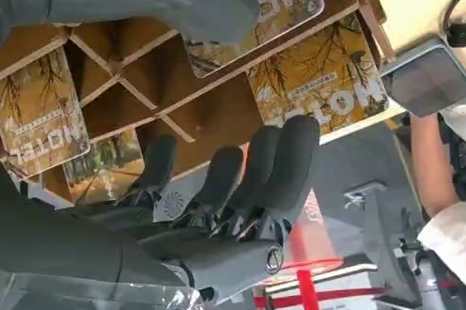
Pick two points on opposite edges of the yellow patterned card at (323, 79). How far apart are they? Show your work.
True size ≈ 5.4 cm
Opposite edges: (258, 106), (373, 60)
Size in pixels = √((373 - 258)² + (106 - 60)²) = 124 px
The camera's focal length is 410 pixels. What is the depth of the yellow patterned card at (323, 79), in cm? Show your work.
Depth = focal length × true size / size in pixels = 410 × 5.4 / 124 = 17.9 cm
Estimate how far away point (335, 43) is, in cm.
17.7
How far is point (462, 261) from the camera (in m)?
0.772
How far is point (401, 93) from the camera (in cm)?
45.8
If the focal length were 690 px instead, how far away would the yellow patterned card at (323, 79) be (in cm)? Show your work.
Depth = focal length × true size / size in pixels = 690 × 5.4 / 124 = 30.0 cm
